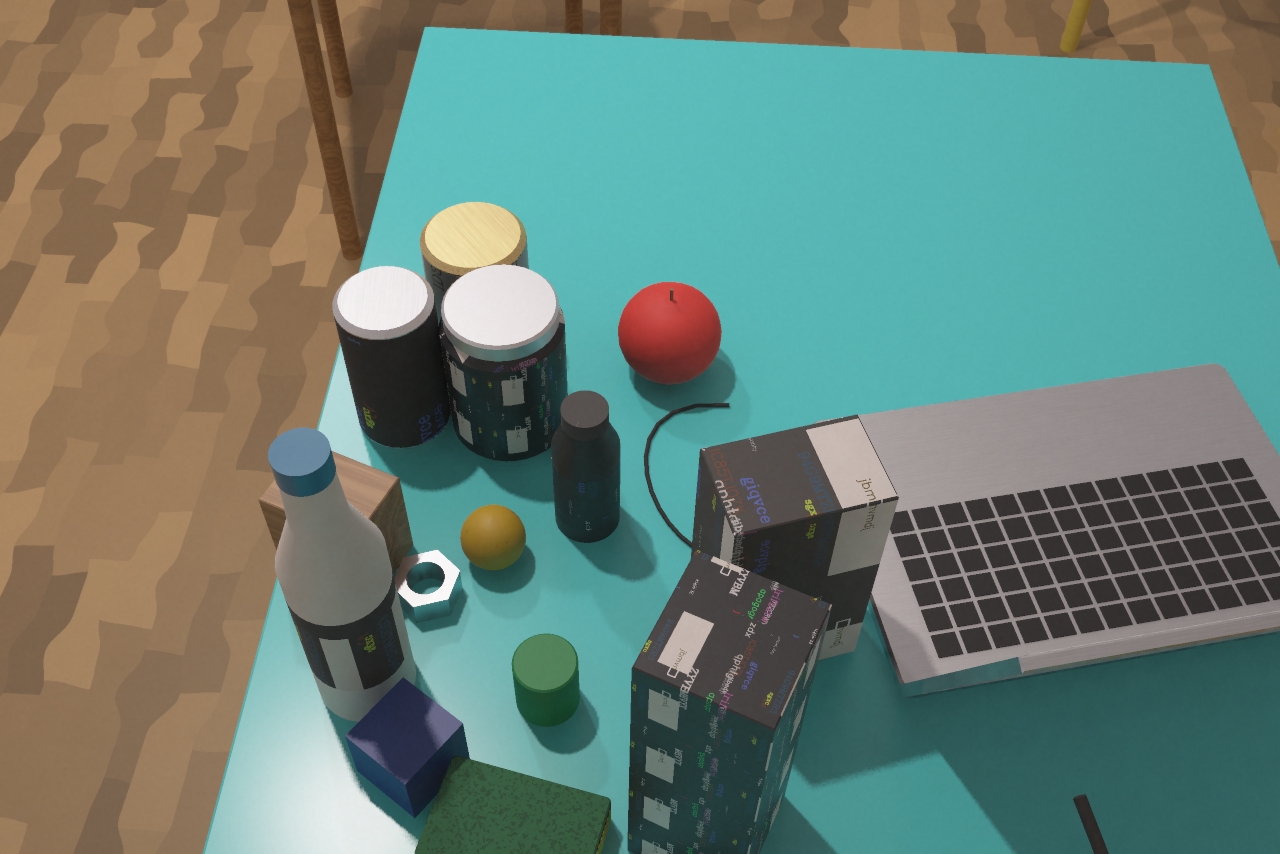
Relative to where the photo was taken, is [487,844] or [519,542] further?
[519,542]

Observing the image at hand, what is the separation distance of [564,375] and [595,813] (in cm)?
29.9

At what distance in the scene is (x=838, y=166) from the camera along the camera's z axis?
1.137 metres

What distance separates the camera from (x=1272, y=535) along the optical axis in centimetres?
88.9

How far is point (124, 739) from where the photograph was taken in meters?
1.446

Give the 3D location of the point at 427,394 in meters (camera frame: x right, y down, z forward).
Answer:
(-0.145, -0.022, 0.903)

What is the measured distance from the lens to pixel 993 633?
2.750ft

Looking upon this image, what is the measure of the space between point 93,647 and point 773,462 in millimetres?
1081

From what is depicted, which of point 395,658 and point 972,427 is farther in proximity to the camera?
point 972,427

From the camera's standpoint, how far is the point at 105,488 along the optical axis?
1655 millimetres

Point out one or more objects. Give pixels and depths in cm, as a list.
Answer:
- nut (428, 570): 86.4 cm
- box (719, 710): 58.2 cm

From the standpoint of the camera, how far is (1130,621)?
845 mm

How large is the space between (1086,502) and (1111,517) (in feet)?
0.062

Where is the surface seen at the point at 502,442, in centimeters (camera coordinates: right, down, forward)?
(-9.4, 1.1, 90.9)

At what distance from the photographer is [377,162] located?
6.724 ft

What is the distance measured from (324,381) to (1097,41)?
4.731 feet

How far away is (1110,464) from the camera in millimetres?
925

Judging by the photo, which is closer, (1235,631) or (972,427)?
(1235,631)
